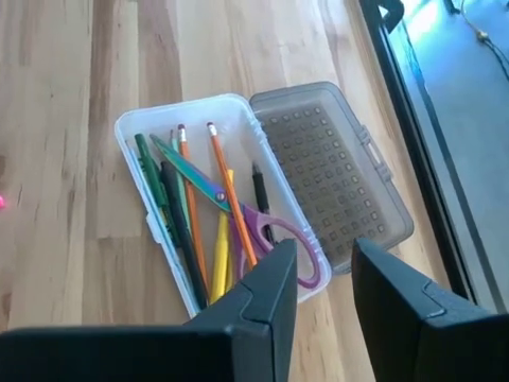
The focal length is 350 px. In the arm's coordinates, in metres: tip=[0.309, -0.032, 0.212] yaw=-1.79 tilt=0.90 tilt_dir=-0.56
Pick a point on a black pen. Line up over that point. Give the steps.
Black pen: at (169, 174)
Where the gripper would land: (200, 322)
Gap right in the image: about -0.047 m
Gap up in the image: about 0.126 m
Image right, in the arm's axes = (cos(yaw), sin(yaw)) = (cos(-1.79), sin(-1.79)) = (-0.217, -0.976)
Image up, in the arm's axes = (-sin(yaw), cos(yaw)) = (0.976, -0.217)
Move = gap right * image right + gap up * image up = -0.047 * (-0.217, -0.976) + 0.126 * (0.976, -0.217) = (0.133, 0.019) m
Goal = tip + move = (0.309, -0.032) + (0.133, 0.019) = (0.442, -0.013) m
Length of the move = sqrt(0.133^2 + 0.019^2) = 0.134 m
Lined up to begin with (within 0.02 m)? 0.134 >= 0.02, so no
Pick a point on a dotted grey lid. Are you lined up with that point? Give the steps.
Dotted grey lid: at (335, 170)
Where the gripper would land: (200, 322)
Gap right in the image: about 0.140 m
Gap up in the image: about 0.182 m
Image right, in the arm's axes = (cos(yaw), sin(yaw)) = (cos(-1.79), sin(-1.79)) = (-0.217, -0.976)
Image up, in the arm's axes = (-sin(yaw), cos(yaw)) = (0.976, -0.217)
Move = gap right * image right + gap up * image up = 0.140 * (-0.217, -0.976) + 0.182 * (0.976, -0.217) = (0.147, -0.176) m
Goal = tip + move = (0.309, -0.032) + (0.147, -0.176) = (0.456, -0.208) m
Length of the move = sqrt(0.147^2 + (-0.176)^2) = 0.229 m
Lined up (within 0.02 m)? 0.229 >= 0.02, so no
